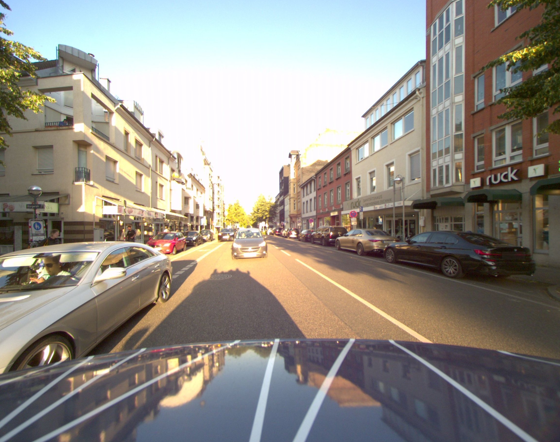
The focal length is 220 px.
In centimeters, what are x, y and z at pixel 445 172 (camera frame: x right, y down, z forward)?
(859, -250, 1169)

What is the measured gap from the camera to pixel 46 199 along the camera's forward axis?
1220cm

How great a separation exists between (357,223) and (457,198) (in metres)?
7.32

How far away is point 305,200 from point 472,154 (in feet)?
103

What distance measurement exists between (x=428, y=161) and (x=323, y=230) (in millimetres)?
9219

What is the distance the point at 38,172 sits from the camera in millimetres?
13177

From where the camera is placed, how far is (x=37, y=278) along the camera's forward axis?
3385 millimetres

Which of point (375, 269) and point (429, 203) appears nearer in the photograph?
point (375, 269)

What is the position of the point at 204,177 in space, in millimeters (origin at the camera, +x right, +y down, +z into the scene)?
(-16688, -9613, 49524)

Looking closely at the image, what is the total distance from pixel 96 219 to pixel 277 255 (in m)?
11.5

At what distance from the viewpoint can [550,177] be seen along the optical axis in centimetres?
798

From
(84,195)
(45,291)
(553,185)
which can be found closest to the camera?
(45,291)

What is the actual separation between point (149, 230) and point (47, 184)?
343 inches

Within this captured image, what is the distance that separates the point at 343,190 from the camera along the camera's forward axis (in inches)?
992

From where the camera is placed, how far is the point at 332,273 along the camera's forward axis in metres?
7.67

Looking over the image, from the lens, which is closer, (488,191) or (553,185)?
(553,185)

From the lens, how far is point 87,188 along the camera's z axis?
12916 mm

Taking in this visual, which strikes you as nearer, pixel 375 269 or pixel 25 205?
pixel 375 269

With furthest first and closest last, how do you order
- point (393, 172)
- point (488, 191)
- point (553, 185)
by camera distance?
1. point (393, 172)
2. point (488, 191)
3. point (553, 185)

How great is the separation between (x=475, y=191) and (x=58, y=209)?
2208cm

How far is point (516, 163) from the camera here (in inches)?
359

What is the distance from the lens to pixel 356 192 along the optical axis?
22.3 metres

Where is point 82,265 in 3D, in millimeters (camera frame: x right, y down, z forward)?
(-2690, 606, 2978)
